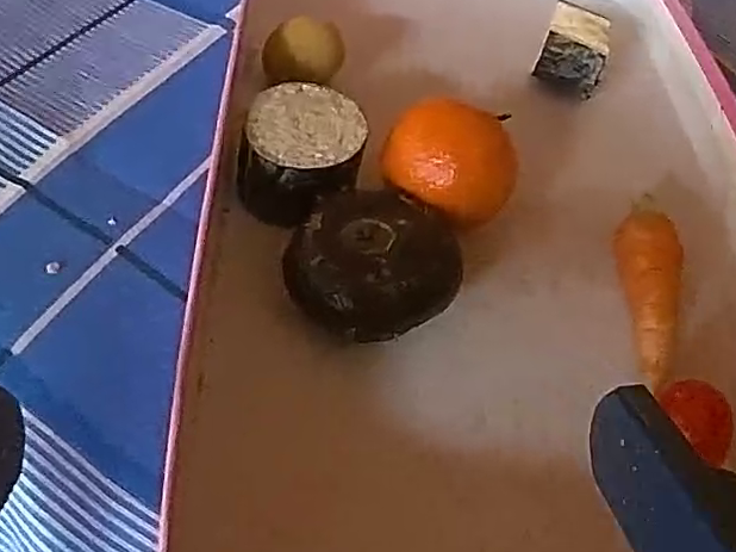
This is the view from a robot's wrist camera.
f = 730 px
Picture this frame reflected across its horizontal center line. On which side of the carrot, right or left, does the small yellowish fruit near (304, 50) land?
=> left
Seen through the back of a slide of this image, which side holds the tray near (728, 236), left or right?
=> left
Quick one: tapping the dark cylinder near (300, 153) to move it farther from the carrot. right or left side, as seen in the image?
=> right
Which direction, left or right, must x grow across the image so that the cut block near (572, 50) gets a larger x than the small yellowish fruit near (304, 50)?
=> right
In a NumPy image array indexed as img[row, col] with row 0 at the top, is the row index of the carrot smaller than that of the small yellowish fruit near (304, 50)?
=> no
